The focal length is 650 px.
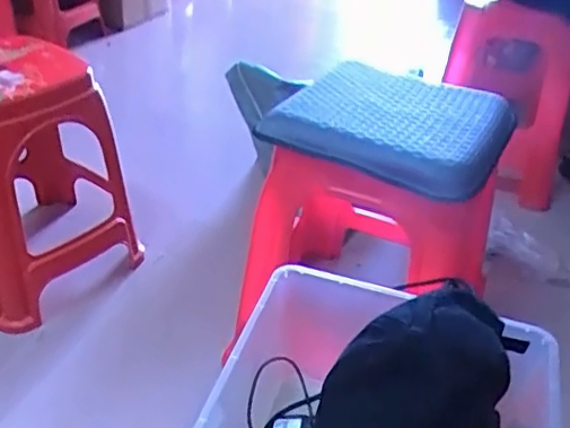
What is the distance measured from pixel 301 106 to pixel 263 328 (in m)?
0.37

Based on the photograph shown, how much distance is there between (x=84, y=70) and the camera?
119.1 cm

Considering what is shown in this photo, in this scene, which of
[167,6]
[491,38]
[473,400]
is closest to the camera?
[473,400]

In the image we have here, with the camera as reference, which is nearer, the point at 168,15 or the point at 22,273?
the point at 22,273

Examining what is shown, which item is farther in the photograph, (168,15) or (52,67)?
(168,15)

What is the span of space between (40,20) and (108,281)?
139.2cm

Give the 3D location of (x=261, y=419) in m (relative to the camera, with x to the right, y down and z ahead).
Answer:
(-0.026, 0.219, 0.698)

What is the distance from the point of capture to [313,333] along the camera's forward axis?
733 millimetres

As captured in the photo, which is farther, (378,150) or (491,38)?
(491,38)

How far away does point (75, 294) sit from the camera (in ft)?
4.21

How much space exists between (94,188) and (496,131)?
95.2cm

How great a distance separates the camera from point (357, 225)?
53.81 inches

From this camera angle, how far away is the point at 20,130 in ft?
3.65

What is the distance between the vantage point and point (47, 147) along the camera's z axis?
149.5cm

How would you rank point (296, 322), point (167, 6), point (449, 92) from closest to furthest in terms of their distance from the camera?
point (296, 322), point (449, 92), point (167, 6)

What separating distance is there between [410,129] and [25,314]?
781mm

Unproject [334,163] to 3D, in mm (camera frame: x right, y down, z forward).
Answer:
(68, -70, 903)

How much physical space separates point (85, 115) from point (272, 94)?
463mm

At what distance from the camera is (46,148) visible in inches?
58.92

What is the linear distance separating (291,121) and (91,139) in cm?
49.2

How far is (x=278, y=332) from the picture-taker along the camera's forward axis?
733 millimetres

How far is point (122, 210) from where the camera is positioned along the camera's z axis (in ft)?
4.34

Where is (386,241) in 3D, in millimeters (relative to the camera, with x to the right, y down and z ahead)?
(208, 55, 1346)
